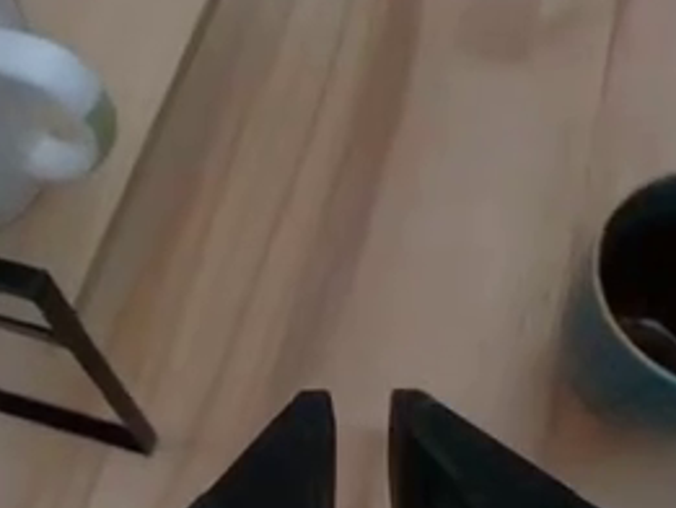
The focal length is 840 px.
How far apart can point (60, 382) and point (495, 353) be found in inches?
8.96

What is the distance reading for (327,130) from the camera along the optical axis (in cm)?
50.3

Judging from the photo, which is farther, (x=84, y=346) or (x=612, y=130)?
(x=612, y=130)

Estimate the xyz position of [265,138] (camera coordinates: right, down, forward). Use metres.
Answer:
(-0.044, -0.068, 0.501)

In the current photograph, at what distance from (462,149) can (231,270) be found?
0.499 feet

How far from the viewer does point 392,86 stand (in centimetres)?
51.7

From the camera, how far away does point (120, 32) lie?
34.9 centimetres

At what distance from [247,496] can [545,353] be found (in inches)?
15.05

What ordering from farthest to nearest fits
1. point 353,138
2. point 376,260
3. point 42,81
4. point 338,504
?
point 353,138
point 376,260
point 338,504
point 42,81

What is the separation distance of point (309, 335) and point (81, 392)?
123mm

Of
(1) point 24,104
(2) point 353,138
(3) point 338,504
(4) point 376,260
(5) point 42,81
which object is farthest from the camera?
(2) point 353,138

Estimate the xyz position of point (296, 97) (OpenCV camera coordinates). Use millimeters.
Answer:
(-26, -95, 515)

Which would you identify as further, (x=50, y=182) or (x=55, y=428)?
(x=55, y=428)

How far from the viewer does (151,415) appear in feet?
1.387

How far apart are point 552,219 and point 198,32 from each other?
8.90 inches

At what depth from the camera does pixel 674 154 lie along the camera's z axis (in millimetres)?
492

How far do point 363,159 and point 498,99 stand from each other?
3.58 inches

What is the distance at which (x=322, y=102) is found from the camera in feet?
1.683

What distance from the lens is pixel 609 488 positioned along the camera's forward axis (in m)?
0.404

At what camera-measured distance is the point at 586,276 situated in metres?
0.351

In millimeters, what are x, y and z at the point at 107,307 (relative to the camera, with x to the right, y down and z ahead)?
(-126, 29, 451)

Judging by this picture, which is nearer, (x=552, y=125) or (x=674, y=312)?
(x=674, y=312)

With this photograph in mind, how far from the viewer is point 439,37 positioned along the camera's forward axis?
53.5 cm
